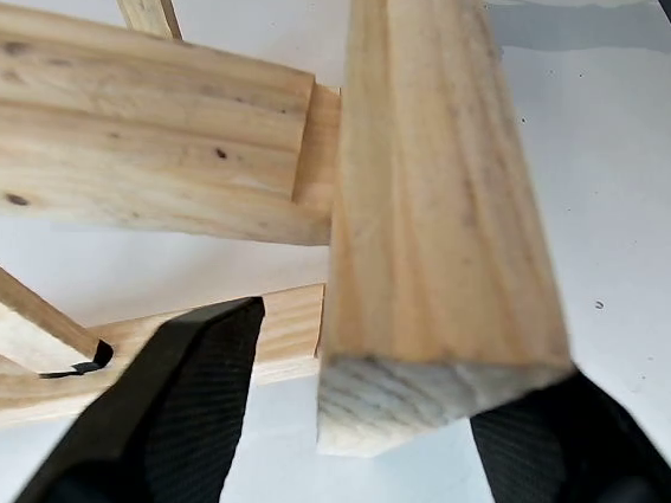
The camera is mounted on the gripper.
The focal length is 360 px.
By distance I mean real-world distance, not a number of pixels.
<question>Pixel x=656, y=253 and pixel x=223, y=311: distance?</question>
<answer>About 226 mm.</answer>
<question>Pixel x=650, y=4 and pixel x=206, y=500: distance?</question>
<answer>About 478 mm.</answer>
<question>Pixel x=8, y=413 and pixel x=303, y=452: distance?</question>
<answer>About 127 mm.</answer>
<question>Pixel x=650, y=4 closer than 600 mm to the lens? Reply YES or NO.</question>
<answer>YES.</answer>
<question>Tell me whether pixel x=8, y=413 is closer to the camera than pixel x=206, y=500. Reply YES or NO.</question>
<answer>NO.</answer>
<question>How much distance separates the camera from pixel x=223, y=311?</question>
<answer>About 78 mm.</answer>
